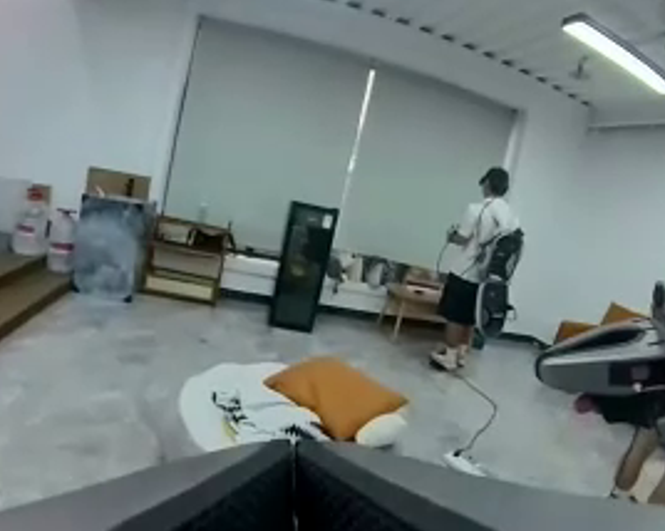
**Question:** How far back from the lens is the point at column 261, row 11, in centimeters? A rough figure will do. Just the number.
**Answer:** 298

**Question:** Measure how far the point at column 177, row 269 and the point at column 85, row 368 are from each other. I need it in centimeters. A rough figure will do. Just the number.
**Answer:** 161

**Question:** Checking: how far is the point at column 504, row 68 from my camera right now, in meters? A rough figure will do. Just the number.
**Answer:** 3.63

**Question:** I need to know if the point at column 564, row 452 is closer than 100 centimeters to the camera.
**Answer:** no

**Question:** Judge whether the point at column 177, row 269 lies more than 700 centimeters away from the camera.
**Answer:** no

